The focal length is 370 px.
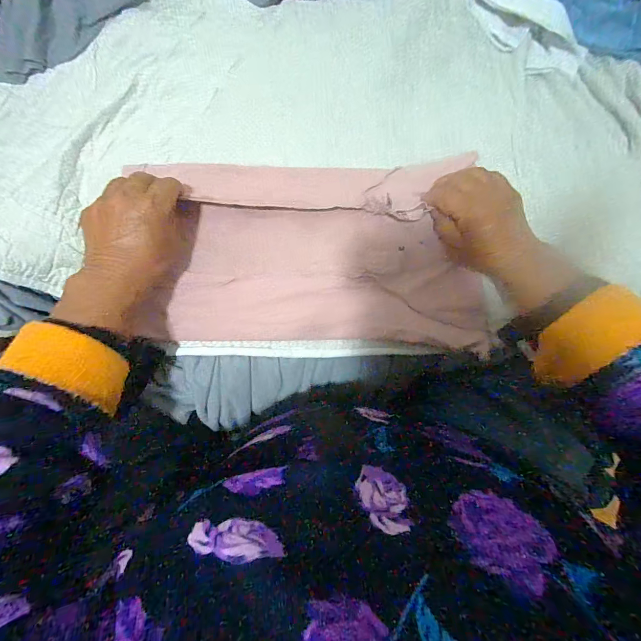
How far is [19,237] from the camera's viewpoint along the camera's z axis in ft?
1.285

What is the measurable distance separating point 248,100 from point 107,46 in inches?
6.87

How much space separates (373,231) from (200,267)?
18.9 cm

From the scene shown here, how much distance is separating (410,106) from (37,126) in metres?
0.444

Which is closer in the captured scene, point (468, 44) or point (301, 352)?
point (301, 352)

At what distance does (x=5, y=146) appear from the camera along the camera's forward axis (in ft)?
1.296

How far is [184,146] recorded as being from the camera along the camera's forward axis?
1.346ft

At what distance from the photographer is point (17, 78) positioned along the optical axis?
1.334 ft

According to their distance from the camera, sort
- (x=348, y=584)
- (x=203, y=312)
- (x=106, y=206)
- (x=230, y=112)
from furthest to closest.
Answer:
(x=230, y=112) > (x=203, y=312) > (x=106, y=206) > (x=348, y=584)

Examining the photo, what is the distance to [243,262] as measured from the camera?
0.388m

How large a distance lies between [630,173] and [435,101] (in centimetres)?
24.6

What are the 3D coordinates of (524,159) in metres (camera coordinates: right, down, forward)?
(0.247, -0.198, 0.448)

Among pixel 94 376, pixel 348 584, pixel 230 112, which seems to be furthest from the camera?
pixel 230 112

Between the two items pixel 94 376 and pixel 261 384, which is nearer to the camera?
pixel 94 376

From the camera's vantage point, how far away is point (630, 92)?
0.451m

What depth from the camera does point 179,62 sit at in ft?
1.357

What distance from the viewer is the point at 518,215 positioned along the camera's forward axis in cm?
36.2

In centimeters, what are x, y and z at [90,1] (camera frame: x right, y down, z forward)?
(-27.0, -37.4, 40.0)

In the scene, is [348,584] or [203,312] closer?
[348,584]

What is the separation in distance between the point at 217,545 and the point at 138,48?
0.513 meters

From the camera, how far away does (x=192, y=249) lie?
375 mm

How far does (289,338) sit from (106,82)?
36.8 cm

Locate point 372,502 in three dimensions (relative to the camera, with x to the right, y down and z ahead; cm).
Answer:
(3.0, 10.8, 22.5)
